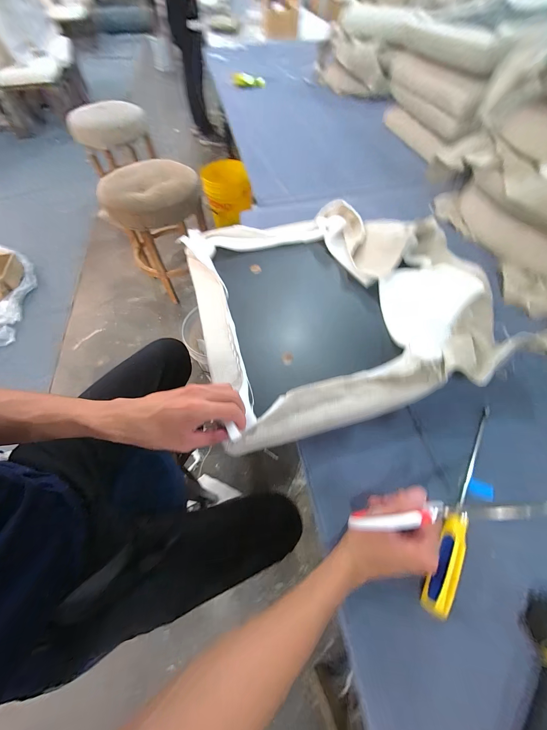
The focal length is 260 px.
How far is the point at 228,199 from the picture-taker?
5.660ft

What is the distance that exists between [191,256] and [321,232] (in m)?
0.28

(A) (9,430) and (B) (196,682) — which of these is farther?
(A) (9,430)

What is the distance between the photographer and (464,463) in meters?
0.39

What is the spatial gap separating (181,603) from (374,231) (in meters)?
0.72

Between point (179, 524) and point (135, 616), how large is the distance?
12.1cm

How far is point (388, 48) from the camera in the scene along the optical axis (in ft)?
3.28

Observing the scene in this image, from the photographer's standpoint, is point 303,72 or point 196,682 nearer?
point 196,682

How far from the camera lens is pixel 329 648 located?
83.6cm

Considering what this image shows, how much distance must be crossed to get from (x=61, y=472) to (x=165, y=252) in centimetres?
175.2

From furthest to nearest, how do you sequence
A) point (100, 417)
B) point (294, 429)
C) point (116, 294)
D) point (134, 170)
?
point (116, 294) > point (134, 170) > point (294, 429) > point (100, 417)

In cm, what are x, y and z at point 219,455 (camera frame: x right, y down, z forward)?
(-23.1, 39.1, 113.9)

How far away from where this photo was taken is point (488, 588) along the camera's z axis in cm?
33.6

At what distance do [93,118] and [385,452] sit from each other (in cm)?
250.1

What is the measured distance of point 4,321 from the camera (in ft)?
4.87

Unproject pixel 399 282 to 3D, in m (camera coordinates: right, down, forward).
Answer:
(0.217, -0.142, 0.452)

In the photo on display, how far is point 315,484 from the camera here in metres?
0.39

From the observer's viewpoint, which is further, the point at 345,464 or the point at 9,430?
the point at 345,464

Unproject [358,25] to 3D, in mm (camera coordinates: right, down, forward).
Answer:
(337, -1332, 1035)

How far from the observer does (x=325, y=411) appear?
373 mm

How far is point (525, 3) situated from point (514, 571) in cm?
139.1

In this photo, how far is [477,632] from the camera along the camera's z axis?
1.098ft

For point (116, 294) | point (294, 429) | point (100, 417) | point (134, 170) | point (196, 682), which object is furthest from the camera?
point (116, 294)
